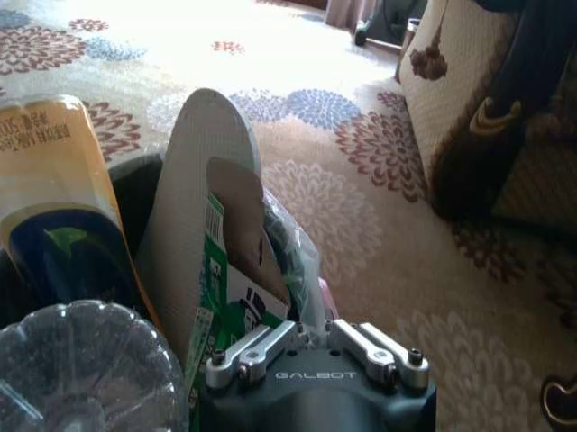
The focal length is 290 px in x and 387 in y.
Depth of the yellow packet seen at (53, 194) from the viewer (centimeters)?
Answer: 18.1 cm
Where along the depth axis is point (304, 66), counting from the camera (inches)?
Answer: 68.7 in
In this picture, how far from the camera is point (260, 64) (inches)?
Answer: 65.3 in
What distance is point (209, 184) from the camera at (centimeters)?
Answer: 19.4 cm
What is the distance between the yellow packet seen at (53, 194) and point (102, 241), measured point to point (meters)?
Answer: 0.034 m
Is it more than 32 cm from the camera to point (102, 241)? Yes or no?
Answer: No
